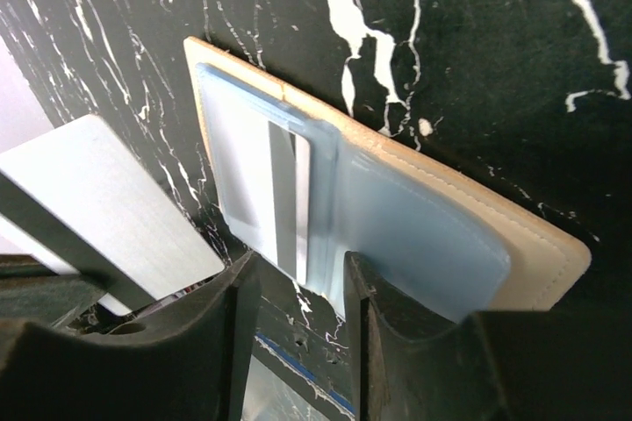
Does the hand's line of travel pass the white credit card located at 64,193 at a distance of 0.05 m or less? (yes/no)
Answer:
no
